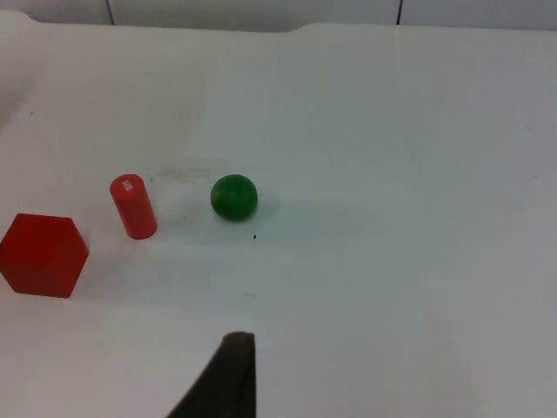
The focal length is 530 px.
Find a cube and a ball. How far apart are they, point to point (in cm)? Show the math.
Cube: at (42, 254), depth ≈ 42.5 cm
Ball: at (234, 198), depth ≈ 48.6 cm
Offset in the image plane ≈ 15.5 cm
Depth offset = 48.6 − 42.5 = 6.1 cm
Total distance = √(offset in the image plane² + depth offset²) = √(15.5² + 6.1²) = 16.7 cm
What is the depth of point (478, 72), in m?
0.66
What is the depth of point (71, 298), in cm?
45.6
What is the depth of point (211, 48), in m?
0.70
